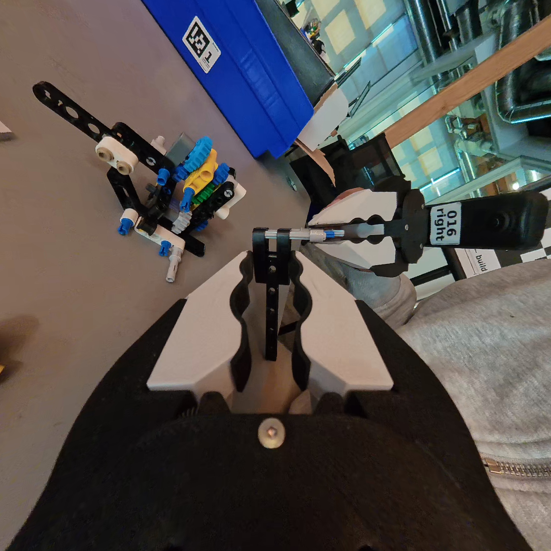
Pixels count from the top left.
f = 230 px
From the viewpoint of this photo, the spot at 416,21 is 4096 mm away.
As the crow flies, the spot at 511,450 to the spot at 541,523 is 33 mm.
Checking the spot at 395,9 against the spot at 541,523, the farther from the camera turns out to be the spot at 395,9.
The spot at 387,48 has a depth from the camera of 4743 mm.
